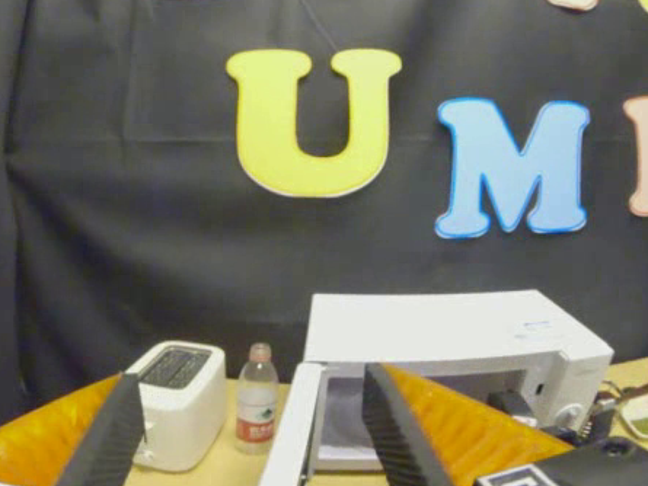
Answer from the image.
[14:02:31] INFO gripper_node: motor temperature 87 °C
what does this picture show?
a robot gripper with orange fingers is in front of a table holding a toaster, a plastic bottle and an open white microwave, with big colorful letters on a black cloth behind them.
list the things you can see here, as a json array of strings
["white toaster", "plastic bottle", "white microwave", "light wooden table", "black cloth backdrop", "yellow letter u", "blue letter m", "orange and black gripper fingers"]
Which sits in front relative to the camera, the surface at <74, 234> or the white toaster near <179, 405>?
the white toaster near <179, 405>
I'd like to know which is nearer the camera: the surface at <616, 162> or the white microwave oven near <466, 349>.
the white microwave oven near <466, 349>
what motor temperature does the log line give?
87 °c
